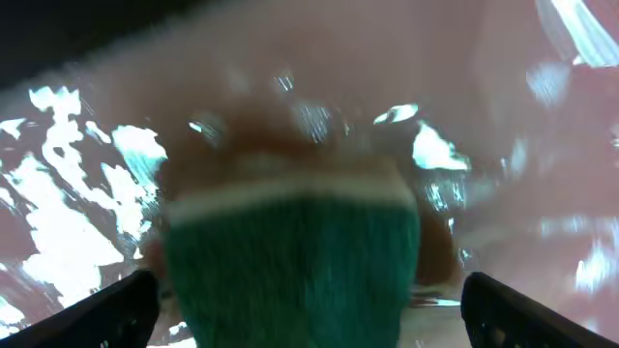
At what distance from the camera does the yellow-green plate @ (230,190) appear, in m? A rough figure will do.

I can't find the yellow-green plate in this picture.

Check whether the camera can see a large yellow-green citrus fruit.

Nope.

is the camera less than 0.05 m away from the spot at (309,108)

Nope.

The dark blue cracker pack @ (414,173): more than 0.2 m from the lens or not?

I don't see the dark blue cracker pack anywhere in the frame.

